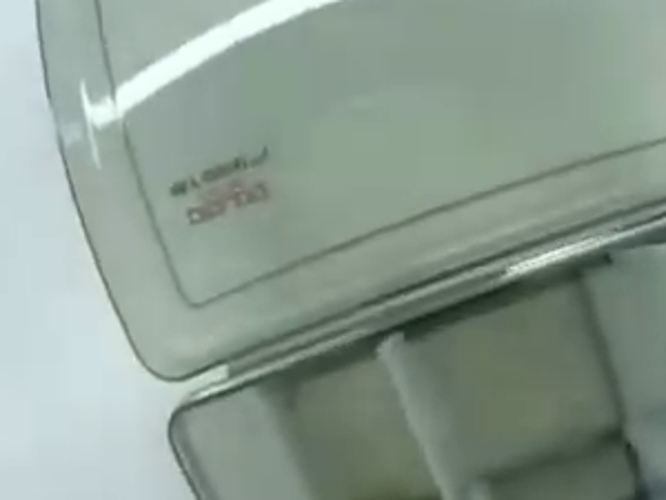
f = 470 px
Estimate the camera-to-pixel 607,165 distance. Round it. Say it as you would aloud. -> Nine centimetres
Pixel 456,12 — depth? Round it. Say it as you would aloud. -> Nine centimetres
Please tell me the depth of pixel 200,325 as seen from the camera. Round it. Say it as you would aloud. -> Ten centimetres
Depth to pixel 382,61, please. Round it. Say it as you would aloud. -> Nine centimetres
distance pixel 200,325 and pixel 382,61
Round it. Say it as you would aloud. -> Seven centimetres
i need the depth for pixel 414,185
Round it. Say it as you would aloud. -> Ten centimetres
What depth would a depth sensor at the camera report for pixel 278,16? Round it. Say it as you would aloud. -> Nine centimetres
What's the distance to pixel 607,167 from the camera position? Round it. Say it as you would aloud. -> Nine centimetres
